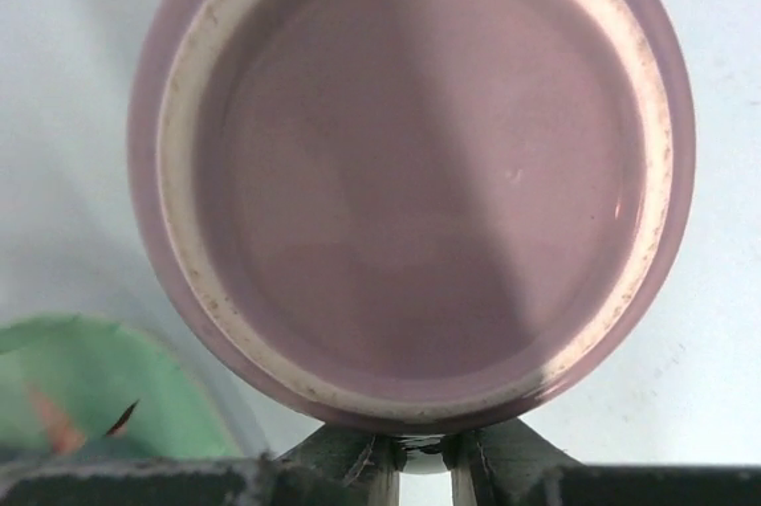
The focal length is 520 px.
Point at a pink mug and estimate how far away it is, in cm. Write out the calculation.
Position in the image: (412, 188)
Endpoints: (135, 210), (688, 210)
Apparent span = 688 - 135 = 553 px
Actual span ≈ 9.0 cm
Depth = focal length · actual span / apparent span = 520 · 9.0 / 553 = 8.5 cm
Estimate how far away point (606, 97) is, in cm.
8.3
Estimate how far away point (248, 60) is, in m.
0.080
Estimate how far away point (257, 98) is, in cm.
8.2
